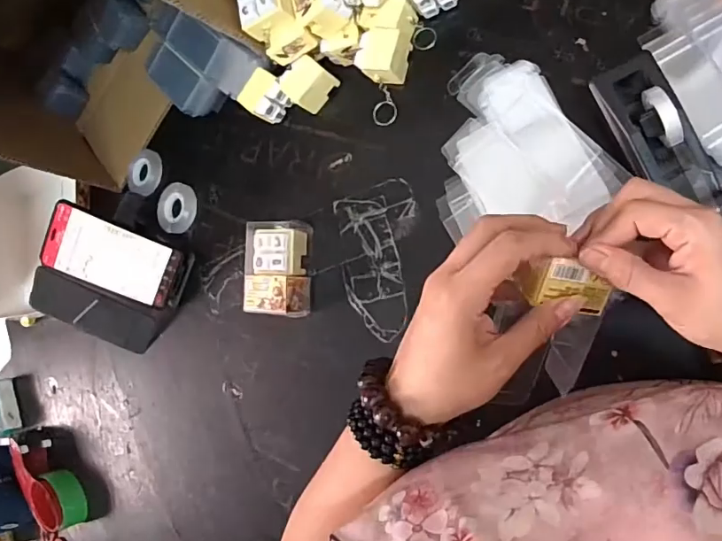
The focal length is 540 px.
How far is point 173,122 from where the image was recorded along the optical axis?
676 mm

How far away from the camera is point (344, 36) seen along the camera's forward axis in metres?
0.50

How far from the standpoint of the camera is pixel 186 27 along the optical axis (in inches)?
22.31

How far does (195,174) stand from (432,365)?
45.1 centimetres

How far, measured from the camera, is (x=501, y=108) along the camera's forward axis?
0.43 m

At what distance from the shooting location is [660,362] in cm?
41.1

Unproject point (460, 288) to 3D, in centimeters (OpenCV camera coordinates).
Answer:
(5.3, 1.0, 28.5)

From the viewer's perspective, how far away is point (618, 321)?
1.361 feet

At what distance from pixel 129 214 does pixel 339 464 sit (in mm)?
377

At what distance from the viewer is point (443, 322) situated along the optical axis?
291 mm

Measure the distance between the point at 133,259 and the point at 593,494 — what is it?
1.703 feet

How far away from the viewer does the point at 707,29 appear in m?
0.35

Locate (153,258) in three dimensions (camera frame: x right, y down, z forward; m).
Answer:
(-0.238, -0.012, 0.585)

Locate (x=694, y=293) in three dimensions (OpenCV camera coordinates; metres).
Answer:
(0.173, 0.013, 0.246)

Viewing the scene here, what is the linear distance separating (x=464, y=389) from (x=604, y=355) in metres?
0.20

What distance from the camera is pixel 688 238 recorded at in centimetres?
24.5
